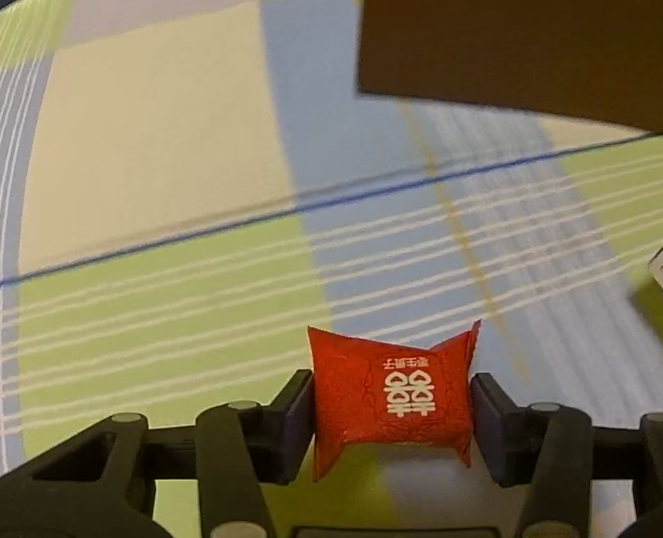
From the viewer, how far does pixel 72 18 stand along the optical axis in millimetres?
327

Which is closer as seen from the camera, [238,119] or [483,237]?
[483,237]

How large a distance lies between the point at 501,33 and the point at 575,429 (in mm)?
212

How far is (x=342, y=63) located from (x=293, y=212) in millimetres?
109

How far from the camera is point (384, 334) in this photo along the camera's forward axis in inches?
8.79

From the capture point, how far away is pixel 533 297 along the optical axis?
0.231 metres

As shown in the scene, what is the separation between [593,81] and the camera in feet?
0.835

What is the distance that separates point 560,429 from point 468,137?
21.4 cm

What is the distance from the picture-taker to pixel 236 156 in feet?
0.875

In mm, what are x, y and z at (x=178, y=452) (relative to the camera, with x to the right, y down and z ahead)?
(-30, 35, 97)

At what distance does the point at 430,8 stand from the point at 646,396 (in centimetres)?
20.8

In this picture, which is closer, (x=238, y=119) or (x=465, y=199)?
(x=465, y=199)

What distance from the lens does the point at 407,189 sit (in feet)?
0.848

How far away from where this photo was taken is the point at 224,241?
0.244 metres

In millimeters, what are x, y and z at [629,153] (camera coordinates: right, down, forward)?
(173, -68, 274)

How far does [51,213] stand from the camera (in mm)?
250

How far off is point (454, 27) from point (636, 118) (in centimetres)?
13.2

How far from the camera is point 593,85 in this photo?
257 mm

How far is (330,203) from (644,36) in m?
0.184

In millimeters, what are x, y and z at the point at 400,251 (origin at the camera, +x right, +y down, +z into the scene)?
(31, -8, 242)
